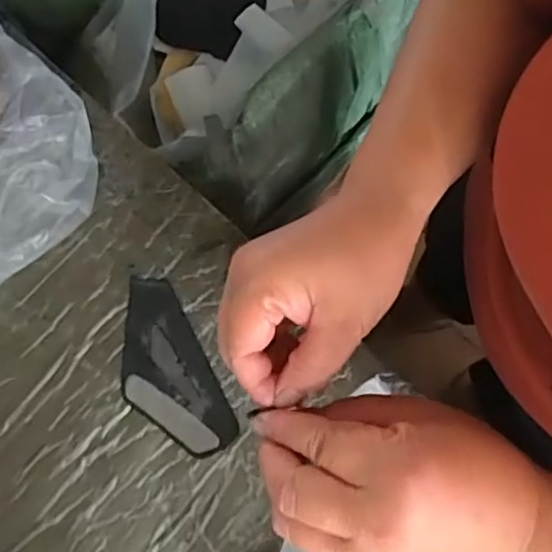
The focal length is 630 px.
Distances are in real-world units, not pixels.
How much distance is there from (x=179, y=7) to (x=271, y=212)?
0.289 m

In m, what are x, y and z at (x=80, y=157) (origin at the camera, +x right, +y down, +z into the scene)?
(-0.152, -0.094, 0.482)

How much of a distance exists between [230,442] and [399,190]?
0.266 metres

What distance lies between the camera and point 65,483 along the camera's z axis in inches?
19.59

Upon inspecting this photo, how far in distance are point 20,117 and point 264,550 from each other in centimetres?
36.9

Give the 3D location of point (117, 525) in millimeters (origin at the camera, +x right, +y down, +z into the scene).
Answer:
(-118, 180, 497)

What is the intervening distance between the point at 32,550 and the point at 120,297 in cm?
19.0

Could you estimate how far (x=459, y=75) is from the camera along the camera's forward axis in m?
0.323

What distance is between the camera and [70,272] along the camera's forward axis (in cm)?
51.7

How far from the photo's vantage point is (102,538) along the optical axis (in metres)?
0.497

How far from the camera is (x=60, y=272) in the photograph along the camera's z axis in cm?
51.6

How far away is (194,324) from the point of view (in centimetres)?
51.3

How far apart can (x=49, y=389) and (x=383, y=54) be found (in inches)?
23.25

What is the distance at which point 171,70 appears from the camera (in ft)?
2.471

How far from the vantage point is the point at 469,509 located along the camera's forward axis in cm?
27.8

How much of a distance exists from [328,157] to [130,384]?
19.28 inches

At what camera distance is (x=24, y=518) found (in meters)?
0.494

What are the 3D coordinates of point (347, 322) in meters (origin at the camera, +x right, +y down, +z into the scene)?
(0.033, 0.020, 0.301)
